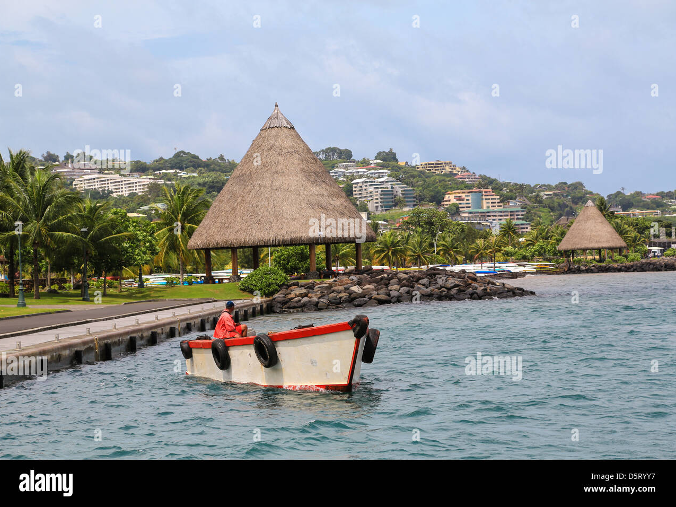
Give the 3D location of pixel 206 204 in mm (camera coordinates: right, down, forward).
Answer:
(-12728, -4697, 64797)

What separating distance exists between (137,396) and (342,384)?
219 inches

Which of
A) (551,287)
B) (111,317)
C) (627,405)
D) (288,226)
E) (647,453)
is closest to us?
(647,453)

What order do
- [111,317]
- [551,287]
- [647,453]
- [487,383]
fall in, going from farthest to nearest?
[551,287], [111,317], [487,383], [647,453]

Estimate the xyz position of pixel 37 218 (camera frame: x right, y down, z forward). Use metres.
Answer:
(-19.45, -2.29, 43.38)

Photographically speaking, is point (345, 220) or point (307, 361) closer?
point (307, 361)

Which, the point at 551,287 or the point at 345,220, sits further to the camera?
the point at 551,287

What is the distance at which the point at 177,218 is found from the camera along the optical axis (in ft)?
206

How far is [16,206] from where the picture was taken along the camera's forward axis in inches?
1683

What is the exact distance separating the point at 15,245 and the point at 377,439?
41.7 m

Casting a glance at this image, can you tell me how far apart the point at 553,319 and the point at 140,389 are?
23293 mm

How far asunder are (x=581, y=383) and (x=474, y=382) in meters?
2.77

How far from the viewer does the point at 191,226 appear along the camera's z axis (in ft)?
206

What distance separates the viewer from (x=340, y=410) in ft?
48.6

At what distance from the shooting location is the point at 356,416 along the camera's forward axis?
14391 mm

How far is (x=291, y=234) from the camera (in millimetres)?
47684

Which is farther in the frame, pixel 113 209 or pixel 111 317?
pixel 113 209

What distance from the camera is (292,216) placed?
160ft

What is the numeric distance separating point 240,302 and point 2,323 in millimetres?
17879

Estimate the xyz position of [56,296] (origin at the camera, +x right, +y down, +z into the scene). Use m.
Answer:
(-20.05, 3.04, 47.66)

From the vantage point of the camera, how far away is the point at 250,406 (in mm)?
15810

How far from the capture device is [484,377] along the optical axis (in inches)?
736

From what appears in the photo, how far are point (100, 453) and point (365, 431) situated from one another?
4970 mm
